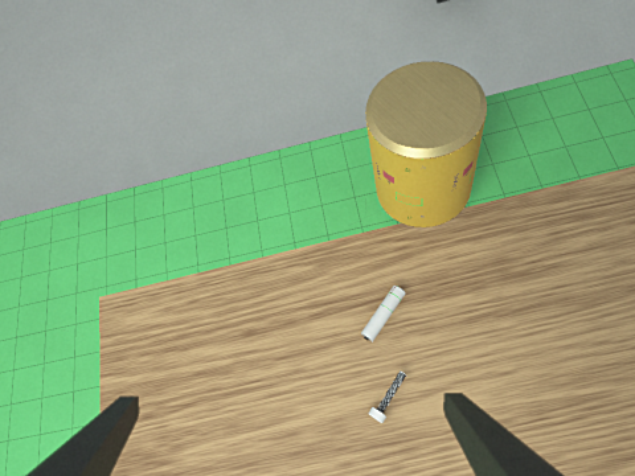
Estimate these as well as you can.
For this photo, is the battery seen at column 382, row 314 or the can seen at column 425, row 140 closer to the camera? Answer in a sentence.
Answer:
Of the can seen at column 425, row 140 and the battery seen at column 382, row 314, the one nearer the lens is the can.
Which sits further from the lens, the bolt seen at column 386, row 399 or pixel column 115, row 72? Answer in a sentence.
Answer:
For pixel column 115, row 72 versus the bolt seen at column 386, row 399, the deeper object is pixel column 115, row 72.
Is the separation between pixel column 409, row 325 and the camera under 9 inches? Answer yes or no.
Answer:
no
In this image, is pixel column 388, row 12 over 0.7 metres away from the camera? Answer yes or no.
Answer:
yes
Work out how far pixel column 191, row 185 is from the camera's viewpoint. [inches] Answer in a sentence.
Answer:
From the viewpoint of this photo, pixel column 191, row 185 is 18.5 inches away.
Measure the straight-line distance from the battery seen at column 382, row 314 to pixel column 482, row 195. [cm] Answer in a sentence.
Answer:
The segment joining the battery seen at column 382, row 314 and pixel column 482, row 195 has a length of 12.6 centimetres.
